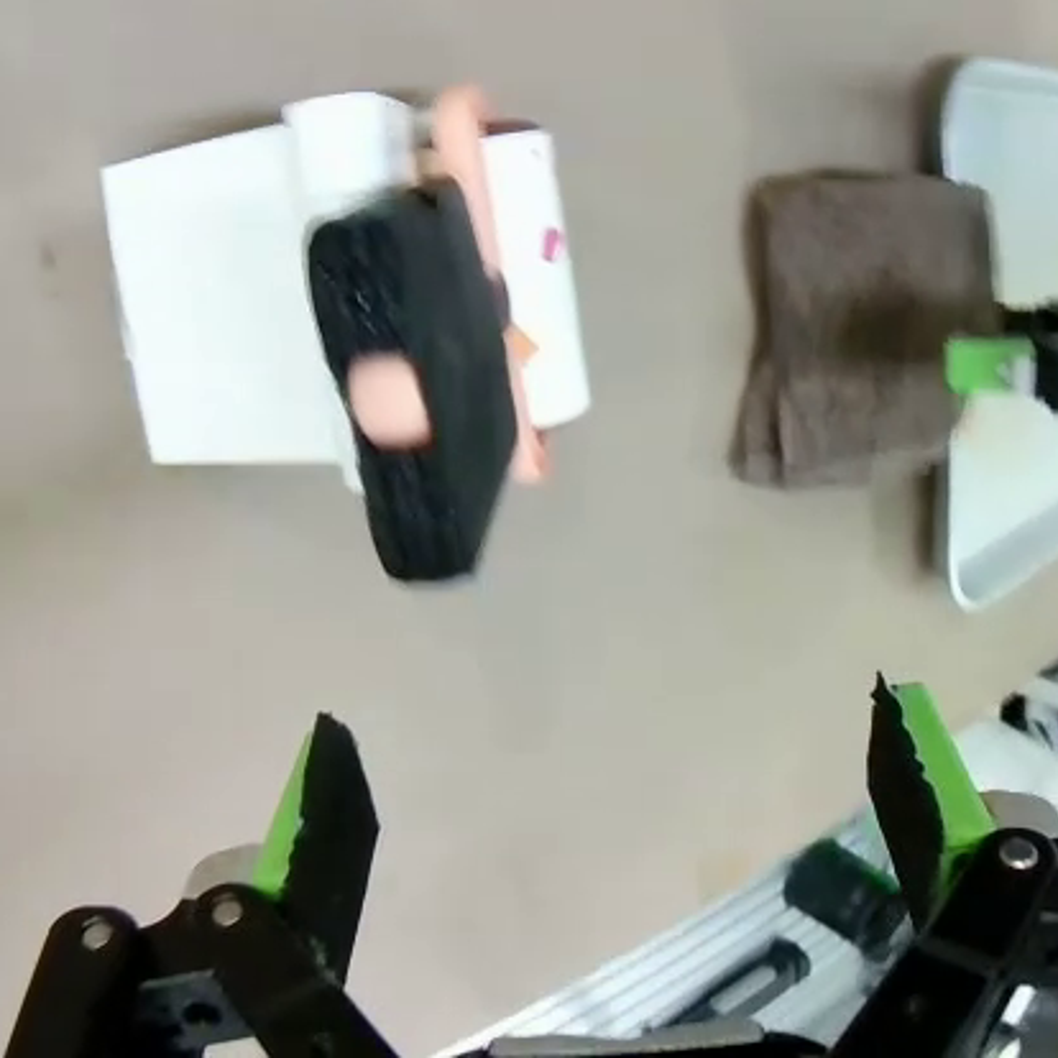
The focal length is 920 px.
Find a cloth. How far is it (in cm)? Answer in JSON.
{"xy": [870, 267], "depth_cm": 40.6}
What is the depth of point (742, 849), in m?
0.55
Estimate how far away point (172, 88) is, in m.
0.27
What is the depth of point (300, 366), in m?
0.26
